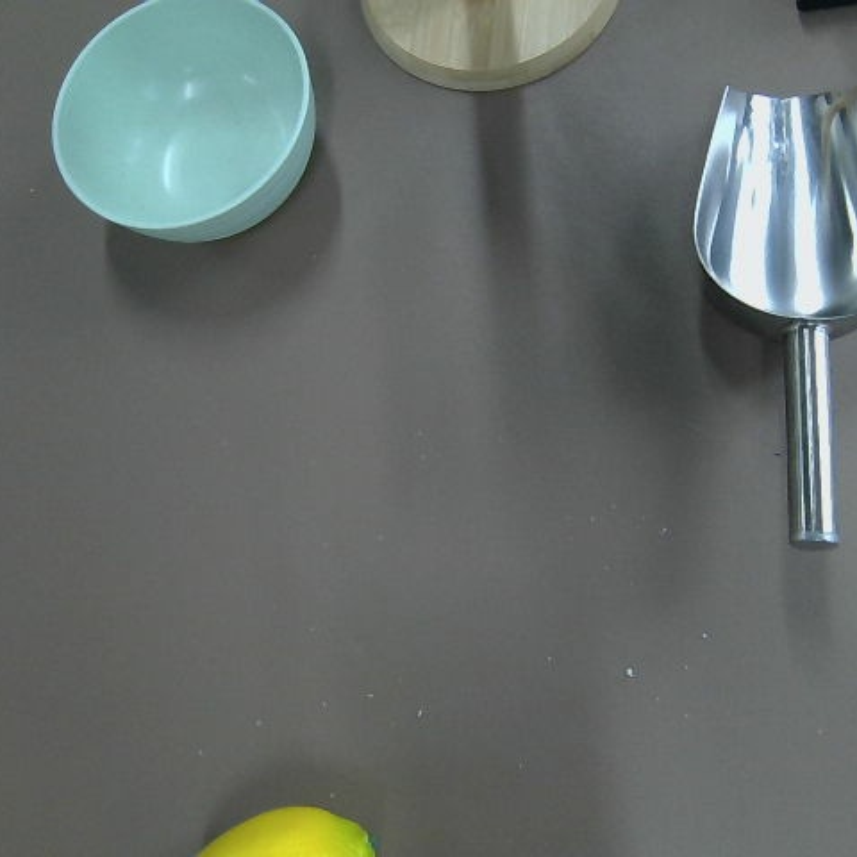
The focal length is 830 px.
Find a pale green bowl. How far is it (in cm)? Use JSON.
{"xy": [186, 108], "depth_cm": 46.0}
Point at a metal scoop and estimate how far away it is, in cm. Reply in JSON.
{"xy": [809, 241], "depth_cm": 37.9}
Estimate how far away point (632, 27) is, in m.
0.447
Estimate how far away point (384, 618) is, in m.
0.389
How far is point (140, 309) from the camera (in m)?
0.446
